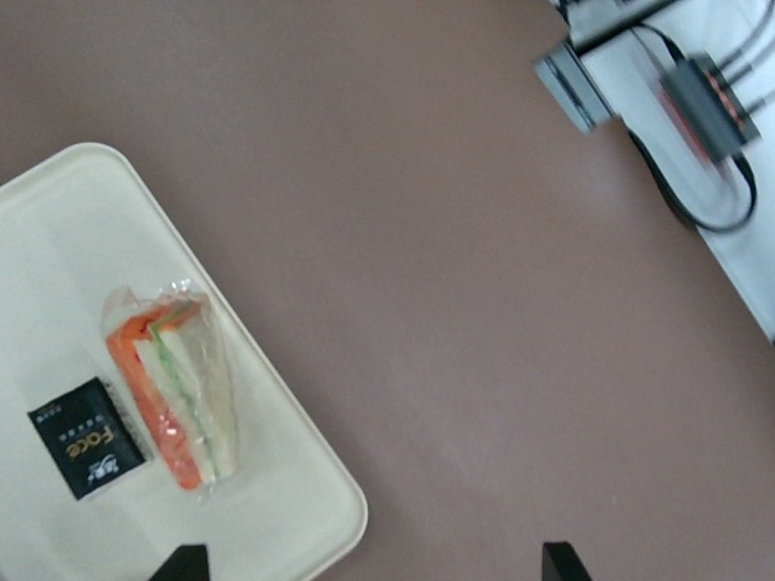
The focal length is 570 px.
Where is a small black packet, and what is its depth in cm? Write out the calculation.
Location: (84, 434)
Opposite edges: (63, 395), (111, 479)
Apparent size = sqrt((111 - 63)^2 + (479 - 395)^2) = 97 px
Real size ≈ 7.0 cm
Distance from the camera = focal length * real size / apparent size = 570 * 7.0 / 97 = 41.1 cm
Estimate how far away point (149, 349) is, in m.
0.335
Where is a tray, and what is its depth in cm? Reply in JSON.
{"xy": [33, 258], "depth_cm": 43.3}
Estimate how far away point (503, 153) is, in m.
0.487
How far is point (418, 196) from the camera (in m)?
0.475
